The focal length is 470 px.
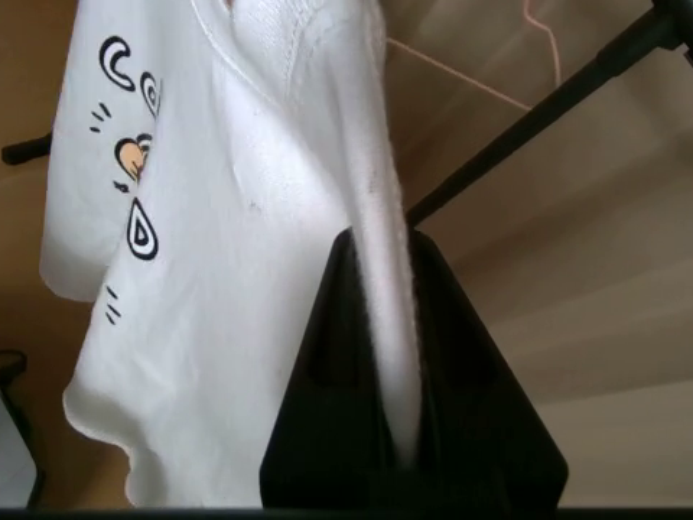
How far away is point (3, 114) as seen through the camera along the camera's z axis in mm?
1177

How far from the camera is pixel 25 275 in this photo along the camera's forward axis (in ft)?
3.576

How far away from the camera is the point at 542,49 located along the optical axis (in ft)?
1.761

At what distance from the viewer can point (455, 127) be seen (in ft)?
2.247

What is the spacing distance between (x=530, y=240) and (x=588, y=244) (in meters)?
0.087

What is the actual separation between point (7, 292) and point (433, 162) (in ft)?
3.290

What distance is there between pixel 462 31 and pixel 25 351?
110.2 centimetres

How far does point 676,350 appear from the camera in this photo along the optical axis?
616 millimetres

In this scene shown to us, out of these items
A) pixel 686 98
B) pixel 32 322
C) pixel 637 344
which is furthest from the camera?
pixel 32 322

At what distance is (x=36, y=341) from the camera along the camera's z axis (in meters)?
1.059

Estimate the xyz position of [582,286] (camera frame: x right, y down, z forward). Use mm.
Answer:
(346, 39, 676)

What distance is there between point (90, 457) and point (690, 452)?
45.60 inches

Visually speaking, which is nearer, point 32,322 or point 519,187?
point 519,187

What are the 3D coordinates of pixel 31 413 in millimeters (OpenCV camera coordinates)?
(-696, 340, 1014)

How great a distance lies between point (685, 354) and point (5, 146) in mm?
1478

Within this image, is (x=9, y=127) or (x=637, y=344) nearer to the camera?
(x=637, y=344)

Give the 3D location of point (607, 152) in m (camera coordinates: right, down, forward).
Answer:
(0.313, -0.129, 0.552)

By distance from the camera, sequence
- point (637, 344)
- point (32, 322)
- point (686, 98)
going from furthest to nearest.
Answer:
point (32, 322)
point (637, 344)
point (686, 98)

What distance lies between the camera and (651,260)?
579 mm

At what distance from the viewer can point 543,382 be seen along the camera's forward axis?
2.736ft

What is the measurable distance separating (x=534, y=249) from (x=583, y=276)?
0.079 metres

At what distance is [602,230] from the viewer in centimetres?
60.7

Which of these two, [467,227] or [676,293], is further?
[467,227]
